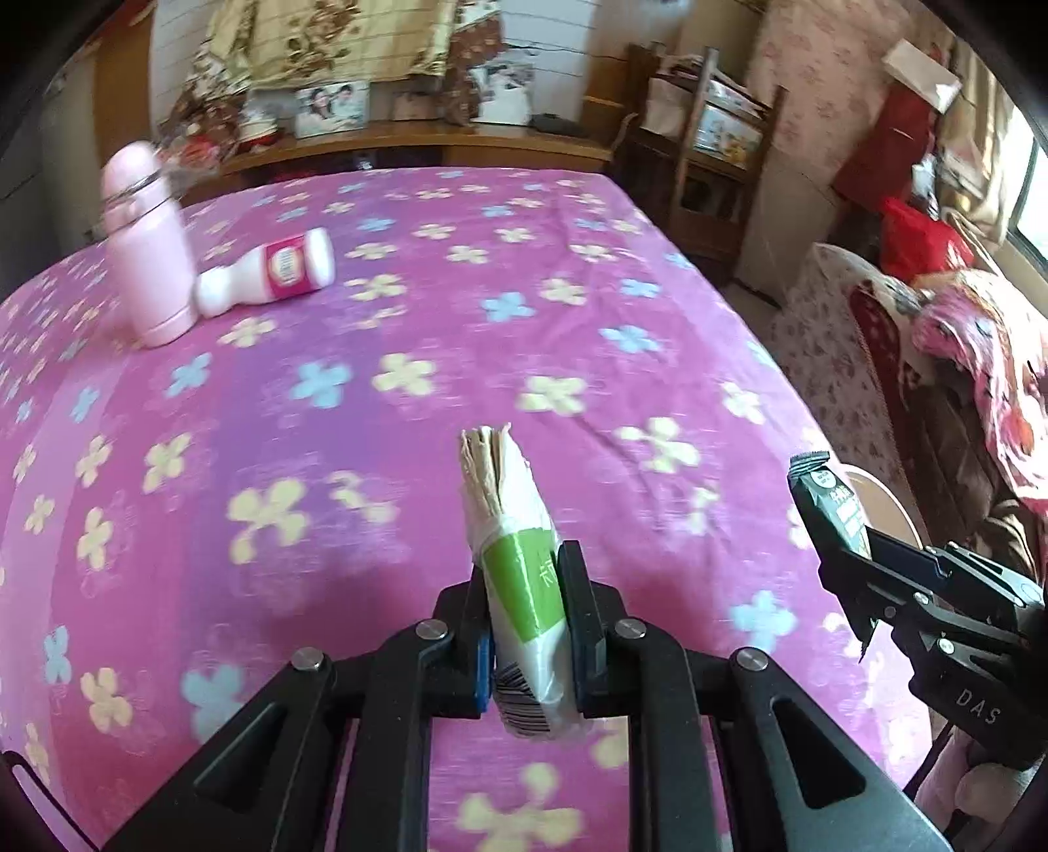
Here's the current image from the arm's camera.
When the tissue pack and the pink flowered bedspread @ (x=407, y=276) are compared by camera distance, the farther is the pink flowered bedspread.
